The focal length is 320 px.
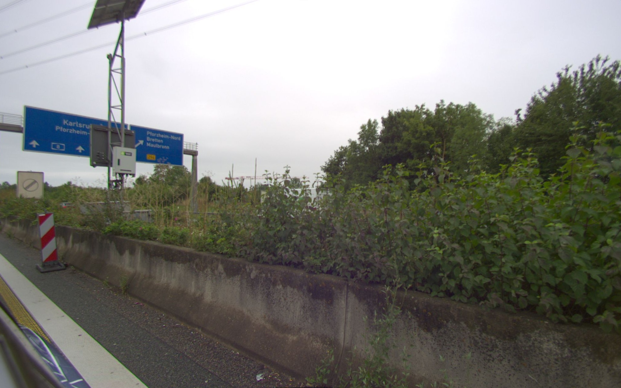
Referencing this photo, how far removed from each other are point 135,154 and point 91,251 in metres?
3.12

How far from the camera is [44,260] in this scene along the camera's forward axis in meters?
8.12

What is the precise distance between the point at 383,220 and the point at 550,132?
84.2 ft

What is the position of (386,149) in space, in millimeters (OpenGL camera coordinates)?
(8731, 4601, -34924)

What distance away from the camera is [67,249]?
23.5 ft

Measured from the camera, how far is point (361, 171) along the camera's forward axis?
35.4 meters

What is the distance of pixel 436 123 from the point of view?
3406cm

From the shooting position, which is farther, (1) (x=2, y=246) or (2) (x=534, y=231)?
(1) (x=2, y=246)

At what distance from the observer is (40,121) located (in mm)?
31750

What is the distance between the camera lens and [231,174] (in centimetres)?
480

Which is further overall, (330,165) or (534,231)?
(330,165)

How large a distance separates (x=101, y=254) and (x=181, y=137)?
130 feet

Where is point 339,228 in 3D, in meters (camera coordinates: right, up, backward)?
(0.37, -0.38, -3.52)

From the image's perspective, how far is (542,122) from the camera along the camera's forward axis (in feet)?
81.9

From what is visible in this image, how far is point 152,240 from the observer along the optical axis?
18.5 feet

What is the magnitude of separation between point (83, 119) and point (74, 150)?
3.41 metres

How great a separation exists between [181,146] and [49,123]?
14.0m

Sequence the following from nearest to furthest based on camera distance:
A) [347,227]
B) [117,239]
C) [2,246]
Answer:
[347,227] < [117,239] < [2,246]

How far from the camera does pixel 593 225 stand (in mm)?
1804

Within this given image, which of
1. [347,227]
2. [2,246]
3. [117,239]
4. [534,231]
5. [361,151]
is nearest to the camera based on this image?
[534,231]

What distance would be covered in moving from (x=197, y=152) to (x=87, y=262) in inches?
1569

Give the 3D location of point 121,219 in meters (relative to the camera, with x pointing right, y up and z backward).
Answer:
(-3.50, -0.49, -6.15)

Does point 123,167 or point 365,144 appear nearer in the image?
point 123,167
